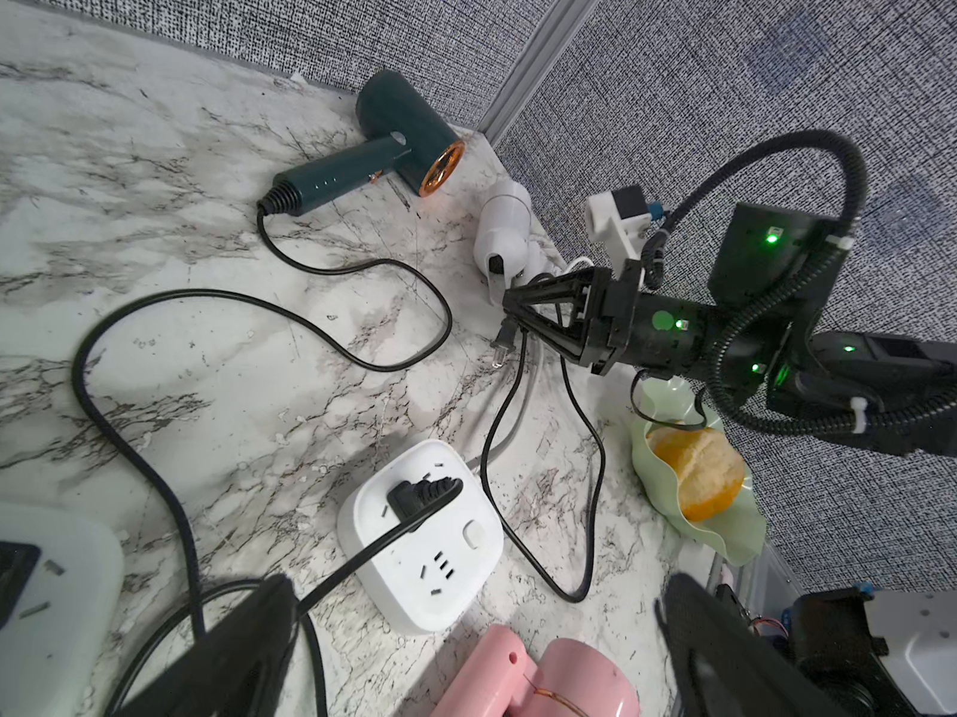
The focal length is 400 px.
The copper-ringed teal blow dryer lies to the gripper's left.
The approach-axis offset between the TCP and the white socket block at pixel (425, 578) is 3.9 inches.
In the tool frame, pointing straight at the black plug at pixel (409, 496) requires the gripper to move down.
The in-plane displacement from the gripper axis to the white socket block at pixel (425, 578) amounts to 1.1 inches to the left and 5.0 inches down.
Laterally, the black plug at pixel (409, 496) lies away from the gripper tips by 1.5 inches to the left.
